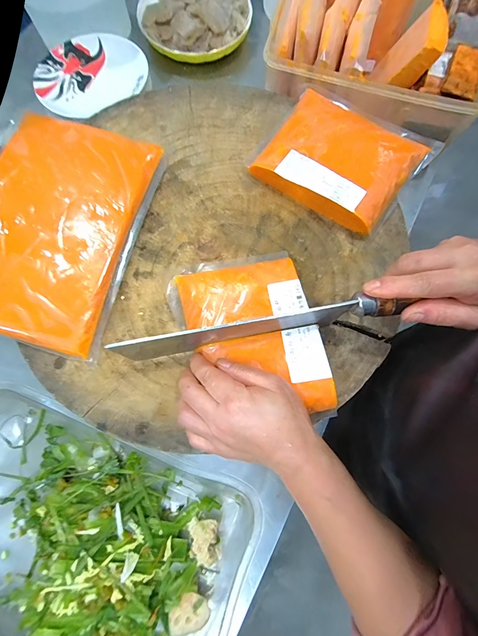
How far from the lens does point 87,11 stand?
0.49m

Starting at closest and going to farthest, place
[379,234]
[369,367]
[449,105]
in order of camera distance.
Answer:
[369,367], [379,234], [449,105]

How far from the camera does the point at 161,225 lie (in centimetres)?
35.8

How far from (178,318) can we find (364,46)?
410 mm

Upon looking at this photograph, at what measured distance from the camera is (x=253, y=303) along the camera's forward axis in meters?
0.30

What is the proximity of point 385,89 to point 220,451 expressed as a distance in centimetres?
48.1

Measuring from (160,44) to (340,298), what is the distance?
547 millimetres

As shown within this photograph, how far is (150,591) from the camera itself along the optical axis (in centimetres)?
32.6

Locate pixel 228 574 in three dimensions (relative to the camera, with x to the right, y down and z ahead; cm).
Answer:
(-1.2, 29.2, 34.3)

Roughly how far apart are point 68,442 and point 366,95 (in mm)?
590

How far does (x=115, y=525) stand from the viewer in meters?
0.33

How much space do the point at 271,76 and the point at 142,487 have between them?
1.852 feet

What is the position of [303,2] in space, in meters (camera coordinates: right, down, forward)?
(0.084, -0.413, 0.394)

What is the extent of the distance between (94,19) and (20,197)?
0.41 m

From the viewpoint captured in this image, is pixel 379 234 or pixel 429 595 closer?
pixel 429 595

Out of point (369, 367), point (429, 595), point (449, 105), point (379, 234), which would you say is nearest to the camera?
point (429, 595)

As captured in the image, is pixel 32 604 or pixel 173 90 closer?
pixel 32 604

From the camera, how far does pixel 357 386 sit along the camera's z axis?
31.0cm

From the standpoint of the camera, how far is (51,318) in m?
0.30

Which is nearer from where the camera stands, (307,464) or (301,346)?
(307,464)

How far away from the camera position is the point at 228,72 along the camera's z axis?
551 mm

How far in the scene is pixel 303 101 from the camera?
1.227 feet

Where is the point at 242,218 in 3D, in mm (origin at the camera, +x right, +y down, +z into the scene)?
(5, -119, 360)
